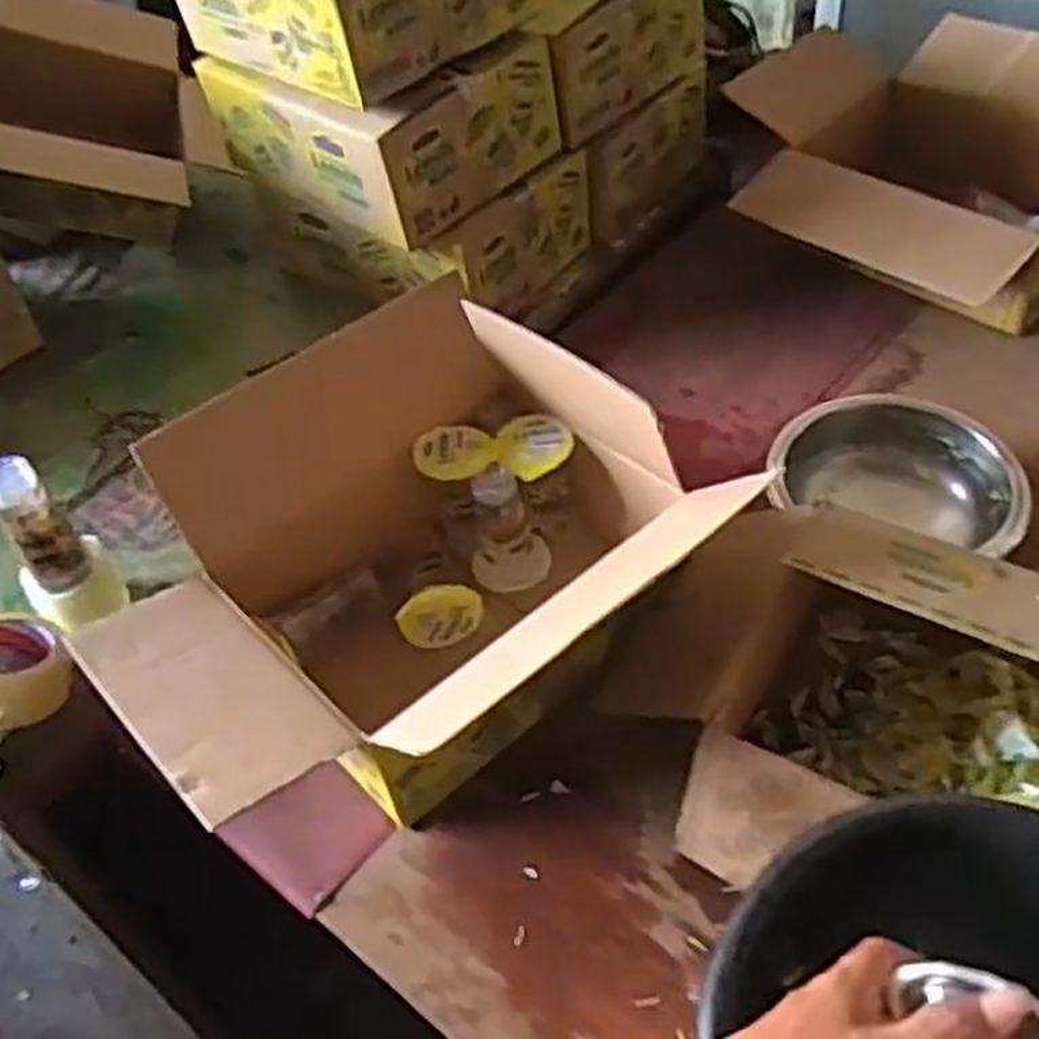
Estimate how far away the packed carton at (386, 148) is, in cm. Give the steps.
Opposite edges: (228, 153), (560, 125)
Physical span ≈ 36.5 cm
Apparent span = √((560 - 228)² + (153 - 125)²) = 333 px
Focal length ≈ 1010 px
Distance = focal length × physical span / apparent span = 1010 × 36.5 / 333 = 110.7 cm
